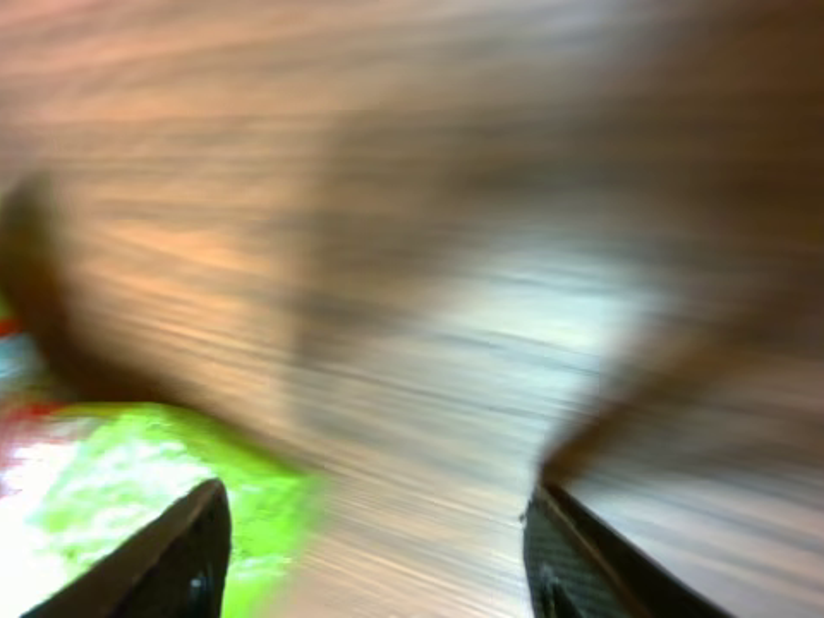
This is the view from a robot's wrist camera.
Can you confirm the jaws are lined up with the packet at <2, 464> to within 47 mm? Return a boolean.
False
